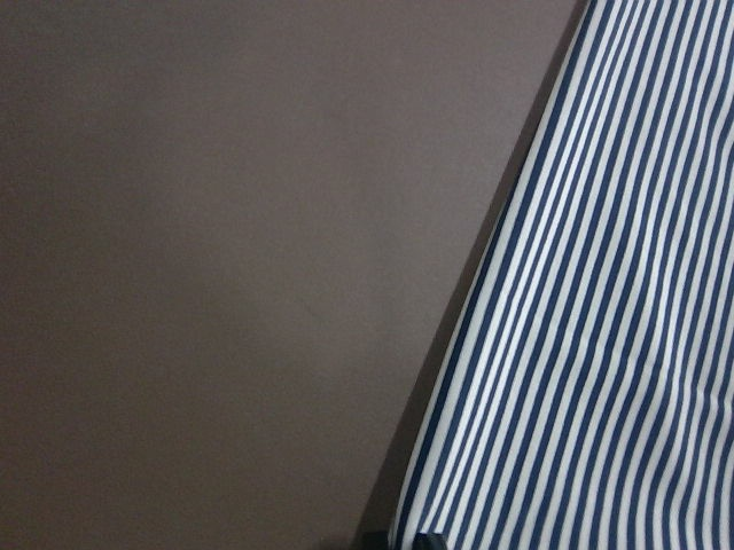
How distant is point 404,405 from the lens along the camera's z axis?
168 mm

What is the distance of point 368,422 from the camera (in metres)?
0.165

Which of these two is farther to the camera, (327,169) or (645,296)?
(645,296)

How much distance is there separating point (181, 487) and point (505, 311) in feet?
0.377

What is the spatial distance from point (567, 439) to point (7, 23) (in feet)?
0.732

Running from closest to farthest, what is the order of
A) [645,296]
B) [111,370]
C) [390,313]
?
[111,370] < [390,313] < [645,296]

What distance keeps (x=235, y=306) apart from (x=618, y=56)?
0.177 m

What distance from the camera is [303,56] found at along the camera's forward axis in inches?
7.06

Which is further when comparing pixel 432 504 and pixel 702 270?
pixel 702 270

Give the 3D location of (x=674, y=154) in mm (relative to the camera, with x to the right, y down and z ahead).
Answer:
(124, -50, 214)

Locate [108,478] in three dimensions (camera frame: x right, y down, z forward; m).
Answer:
(-0.072, 0.056, 0.147)

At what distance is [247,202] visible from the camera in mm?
167

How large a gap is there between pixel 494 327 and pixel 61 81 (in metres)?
0.156

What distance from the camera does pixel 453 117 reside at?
0.189 metres

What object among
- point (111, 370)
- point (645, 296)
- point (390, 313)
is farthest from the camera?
point (645, 296)

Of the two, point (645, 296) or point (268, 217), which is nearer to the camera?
point (268, 217)

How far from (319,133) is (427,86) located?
4.4cm

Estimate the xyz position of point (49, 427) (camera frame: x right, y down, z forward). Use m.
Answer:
(-0.087, 0.041, 0.146)

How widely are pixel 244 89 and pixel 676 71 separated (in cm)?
17.5

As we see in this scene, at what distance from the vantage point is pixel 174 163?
163 mm

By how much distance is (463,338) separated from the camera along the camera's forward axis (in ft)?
0.579

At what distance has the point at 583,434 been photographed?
0.183 m

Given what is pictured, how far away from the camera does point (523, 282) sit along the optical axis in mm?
186
